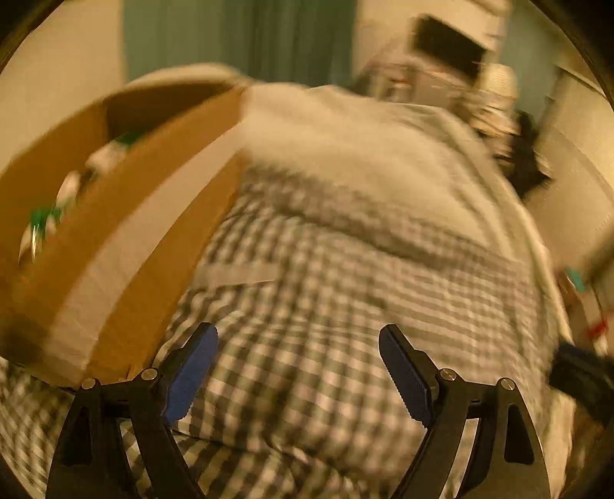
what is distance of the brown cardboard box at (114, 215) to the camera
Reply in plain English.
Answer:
Close to 0.087 m.
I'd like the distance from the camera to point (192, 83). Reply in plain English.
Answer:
It's roughly 0.176 m from the lens.
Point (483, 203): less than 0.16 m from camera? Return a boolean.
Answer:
false
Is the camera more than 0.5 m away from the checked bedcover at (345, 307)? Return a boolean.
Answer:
false
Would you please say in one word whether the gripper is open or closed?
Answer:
Open
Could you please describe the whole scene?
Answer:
A robot gripper with dark fingers is held over a rumpled bed with a checked cover and a pale cover beyond it. An open brown cardboard box with some items inside sits on the left. The background is blurry, with a greenish curtain and some clutter on the right.
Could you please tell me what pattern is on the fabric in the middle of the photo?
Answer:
The fabric has a dark and light checked pattern.
